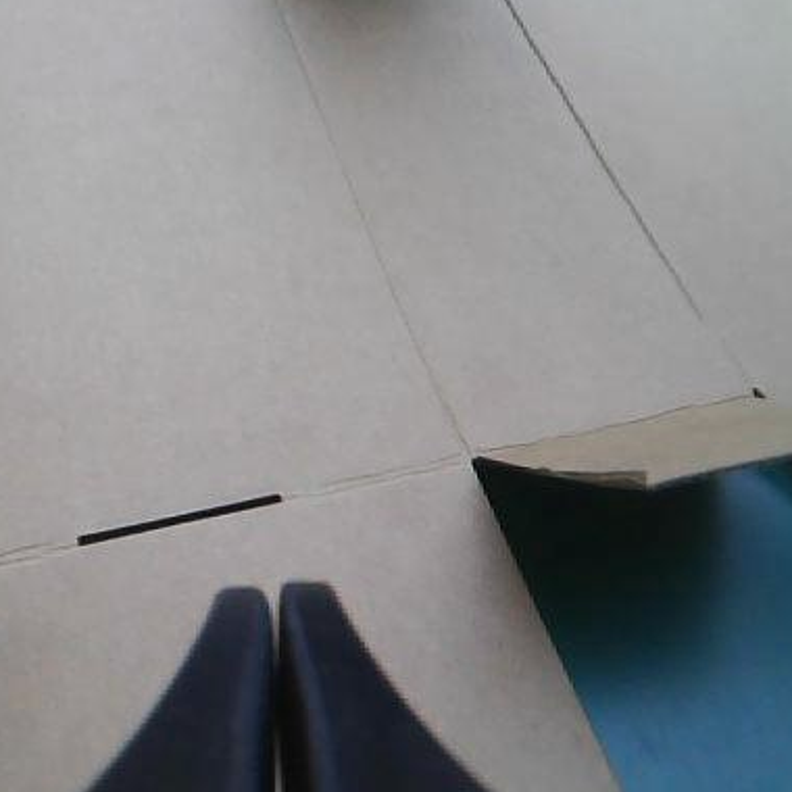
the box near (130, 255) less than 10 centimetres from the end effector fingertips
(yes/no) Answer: No.
